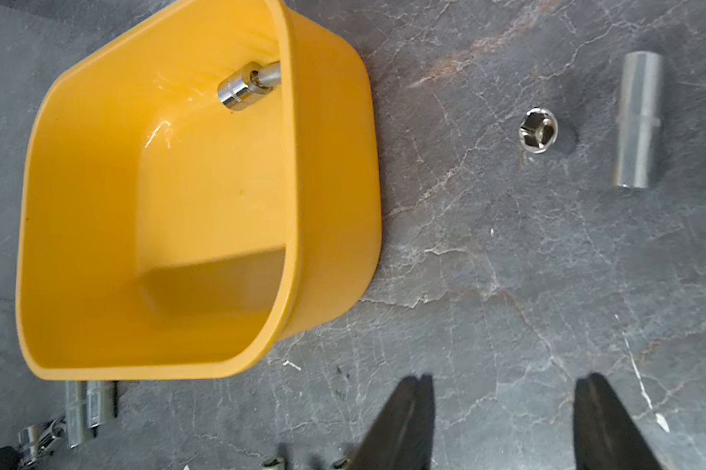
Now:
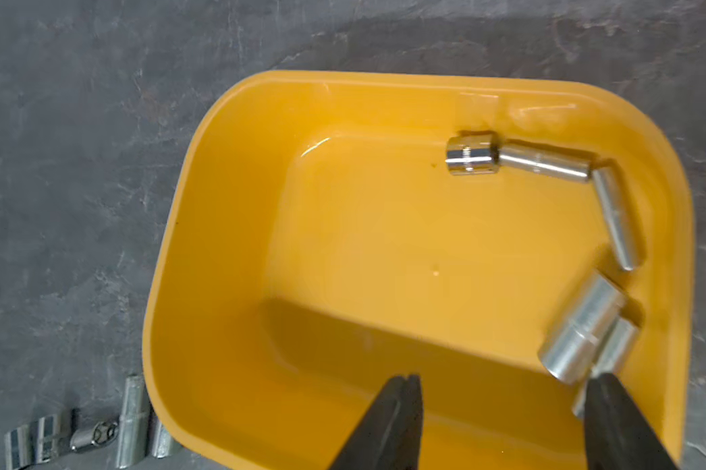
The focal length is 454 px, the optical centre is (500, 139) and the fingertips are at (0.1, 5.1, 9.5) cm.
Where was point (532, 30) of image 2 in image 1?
out of view
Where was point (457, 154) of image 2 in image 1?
[225, 91]
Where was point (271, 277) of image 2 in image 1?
[143, 254]
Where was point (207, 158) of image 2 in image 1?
[45, 162]
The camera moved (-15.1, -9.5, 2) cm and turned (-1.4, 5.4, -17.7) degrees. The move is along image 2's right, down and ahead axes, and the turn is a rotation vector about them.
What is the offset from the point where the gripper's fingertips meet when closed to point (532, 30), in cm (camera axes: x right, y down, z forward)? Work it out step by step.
In image 1: out of view, so can't triangulate
Estimated depth ≈ 26.2 cm
Right of the camera ≈ 1.8 cm
Down from the camera ≈ -5.9 cm
Offset = (right, down, depth) - fingertips = (1.8, -5.9, 26.2) - (0.1, 5.1, 9.5) = (1.7, -11.0, 16.7) cm
If I closed now, would that point be between the fingertips? no
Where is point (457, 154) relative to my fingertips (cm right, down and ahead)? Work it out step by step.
In image 1: (225, 91)
Lens distortion: small
Without the rotation = (225, 91) rotated by (1.4, -5.4, 17.7) degrees = (194, -17)
Shift in x = 194 - 457 = -263 px
Pixels from centre = 194 - 500 = -306 px
Depth = (focal length * move right - pixels from centre * move ahead) / shift = (454 * (-15.1) - (-306) * 2) / (-263) = (-6855.4 - (-612)) / (-263) = -6243.4 / (-263) = 23.7 cm
Right of the camera = (x - centre x) * depth / focal length = (457 - 500) * 23.7 / 454 = -2.2 cm
Down from the camera = (y - centre y) * depth / focal length = (154 - 139) * 23.7 / 454 = 0.8 cm
Offset = (right, down, depth) - fingertips = (-2.2, 0.8, 23.7) - (0.1, 5.1, 9.5) = (-2.3, -4.3, 14.2) cm
If I closed now, would that point be between the fingertips? no
